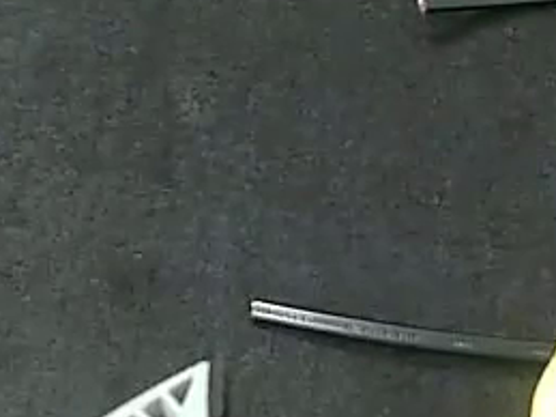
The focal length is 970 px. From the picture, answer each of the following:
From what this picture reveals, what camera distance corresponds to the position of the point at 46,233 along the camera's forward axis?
23.1cm

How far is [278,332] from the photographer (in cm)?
22.1

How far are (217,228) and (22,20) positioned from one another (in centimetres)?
8.2

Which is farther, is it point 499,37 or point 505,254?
point 499,37

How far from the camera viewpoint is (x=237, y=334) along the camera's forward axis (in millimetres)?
220

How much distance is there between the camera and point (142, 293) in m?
0.224

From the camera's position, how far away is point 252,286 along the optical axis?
8.89 inches

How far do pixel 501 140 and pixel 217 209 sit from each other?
0.074m

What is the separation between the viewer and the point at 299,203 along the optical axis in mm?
236

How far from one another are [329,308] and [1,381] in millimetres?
75

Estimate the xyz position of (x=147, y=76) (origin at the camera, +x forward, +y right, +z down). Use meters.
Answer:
(0.253, -0.034, -0.034)

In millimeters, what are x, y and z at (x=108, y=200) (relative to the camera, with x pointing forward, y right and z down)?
(236, -41, -2)

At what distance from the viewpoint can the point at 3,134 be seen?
0.244 m

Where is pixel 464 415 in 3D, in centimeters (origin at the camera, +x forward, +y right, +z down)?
(21.2, 4.1, 4.5)

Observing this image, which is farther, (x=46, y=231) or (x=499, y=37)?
(x=499, y=37)

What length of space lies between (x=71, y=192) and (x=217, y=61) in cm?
5.2

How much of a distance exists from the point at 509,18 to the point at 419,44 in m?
0.026

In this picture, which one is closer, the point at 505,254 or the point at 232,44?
the point at 505,254

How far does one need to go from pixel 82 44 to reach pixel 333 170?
76 millimetres

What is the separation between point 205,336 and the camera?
0.721ft

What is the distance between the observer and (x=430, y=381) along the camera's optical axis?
0.708ft
